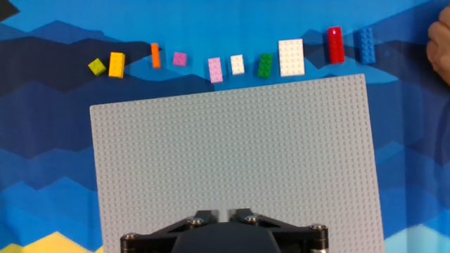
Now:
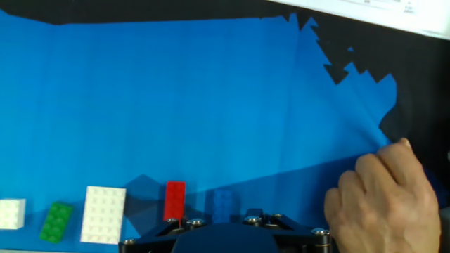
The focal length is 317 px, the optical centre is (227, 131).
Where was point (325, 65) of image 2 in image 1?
out of view
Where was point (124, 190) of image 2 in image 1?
[301, 39]
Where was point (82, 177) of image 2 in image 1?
[273, 36]
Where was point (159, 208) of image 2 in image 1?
[324, 48]
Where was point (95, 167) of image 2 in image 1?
[280, 29]
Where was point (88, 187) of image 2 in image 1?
[280, 41]
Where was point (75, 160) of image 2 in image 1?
[267, 26]
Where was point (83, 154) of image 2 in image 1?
[271, 22]
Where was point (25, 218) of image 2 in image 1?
[243, 69]
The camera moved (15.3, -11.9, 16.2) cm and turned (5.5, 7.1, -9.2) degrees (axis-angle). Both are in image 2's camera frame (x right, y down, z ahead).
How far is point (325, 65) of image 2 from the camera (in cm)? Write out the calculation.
Same point in image 1: out of view, so can't triangulate
Estimated depth ≈ 30.6 cm
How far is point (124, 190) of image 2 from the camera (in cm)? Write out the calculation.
Same point in image 1: (301, 39)
Lens distortion: small
With the camera's turn undone = (301, 39) rotated by (-5.5, -7.1, 9.2) degrees = (270, 82)
Shift in x = 270 - 124 = 146 px
Pixels from centre = 270 - 227 = 43 px
Depth = (focal length · move right - pixels from centre · move ahead) / shift = (317 · 15.3 - 43 · 16.2) / 146 = (4850.1 - 696.6) / 146 = 4153.5 / 146 = 28.4 cm
